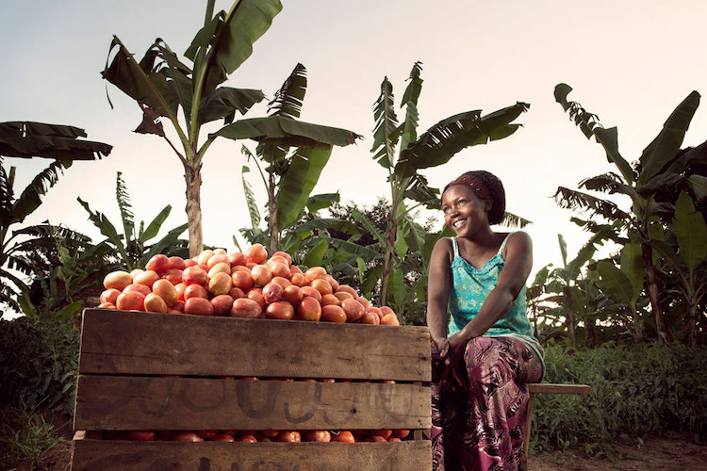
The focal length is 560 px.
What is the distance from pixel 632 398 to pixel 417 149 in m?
3.70

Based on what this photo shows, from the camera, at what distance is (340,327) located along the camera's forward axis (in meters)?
1.73

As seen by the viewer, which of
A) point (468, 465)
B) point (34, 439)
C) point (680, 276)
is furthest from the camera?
point (680, 276)

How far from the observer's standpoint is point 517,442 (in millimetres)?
2312

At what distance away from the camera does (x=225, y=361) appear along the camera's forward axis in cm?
163

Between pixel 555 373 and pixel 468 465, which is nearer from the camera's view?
pixel 468 465

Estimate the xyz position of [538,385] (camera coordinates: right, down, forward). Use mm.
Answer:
(807, 655, 2426)

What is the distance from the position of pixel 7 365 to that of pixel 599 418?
5875mm

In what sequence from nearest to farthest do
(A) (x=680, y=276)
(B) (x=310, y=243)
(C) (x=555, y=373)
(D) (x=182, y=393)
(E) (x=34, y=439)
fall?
1. (D) (x=182, y=393)
2. (E) (x=34, y=439)
3. (C) (x=555, y=373)
4. (A) (x=680, y=276)
5. (B) (x=310, y=243)

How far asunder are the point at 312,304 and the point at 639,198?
7.50 m

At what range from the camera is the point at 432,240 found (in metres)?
8.31

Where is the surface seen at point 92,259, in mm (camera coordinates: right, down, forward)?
(-5013, 462, 10711)

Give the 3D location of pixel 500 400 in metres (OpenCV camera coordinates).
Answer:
(0.57, 0.64, 2.16)

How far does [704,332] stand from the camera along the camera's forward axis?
29.0ft

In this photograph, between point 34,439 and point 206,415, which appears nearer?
point 206,415

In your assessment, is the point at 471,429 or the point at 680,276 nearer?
the point at 471,429

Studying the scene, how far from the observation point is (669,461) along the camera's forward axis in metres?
5.57

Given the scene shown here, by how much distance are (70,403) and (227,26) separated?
4.06 meters

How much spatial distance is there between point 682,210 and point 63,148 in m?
7.78

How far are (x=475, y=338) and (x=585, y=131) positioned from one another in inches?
266

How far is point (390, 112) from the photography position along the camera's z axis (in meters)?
8.18

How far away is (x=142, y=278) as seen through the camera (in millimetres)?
1848

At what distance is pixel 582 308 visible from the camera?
977 centimetres
